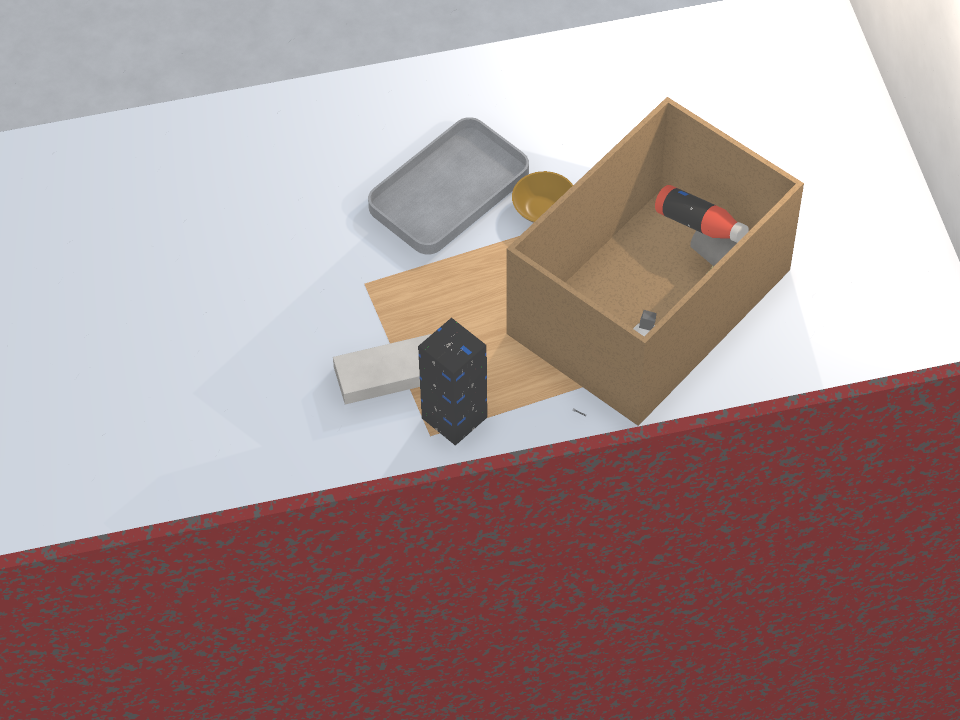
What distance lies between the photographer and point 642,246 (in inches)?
154.77

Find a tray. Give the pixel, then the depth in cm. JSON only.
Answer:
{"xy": [448, 185], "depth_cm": 400.3}

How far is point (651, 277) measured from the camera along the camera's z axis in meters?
3.897

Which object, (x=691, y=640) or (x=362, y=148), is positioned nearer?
(x=691, y=640)

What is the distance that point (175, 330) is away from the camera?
385.3cm

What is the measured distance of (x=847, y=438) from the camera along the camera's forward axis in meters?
3.361

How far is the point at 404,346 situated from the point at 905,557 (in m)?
0.814

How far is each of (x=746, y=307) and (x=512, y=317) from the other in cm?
36.4

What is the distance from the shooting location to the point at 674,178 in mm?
3944

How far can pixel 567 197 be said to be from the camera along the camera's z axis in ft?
12.182

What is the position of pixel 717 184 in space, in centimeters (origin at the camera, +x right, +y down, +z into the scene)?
(36.8, -27.2, 387.1)

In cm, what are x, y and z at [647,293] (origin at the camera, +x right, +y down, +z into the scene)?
(26.0, -10.3, 388.0)

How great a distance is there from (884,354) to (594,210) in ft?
1.624

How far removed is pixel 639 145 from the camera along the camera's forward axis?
12.531 ft

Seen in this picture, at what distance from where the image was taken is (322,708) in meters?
3.659

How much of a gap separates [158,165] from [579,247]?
2.330ft

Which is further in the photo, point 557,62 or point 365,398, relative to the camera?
point 557,62
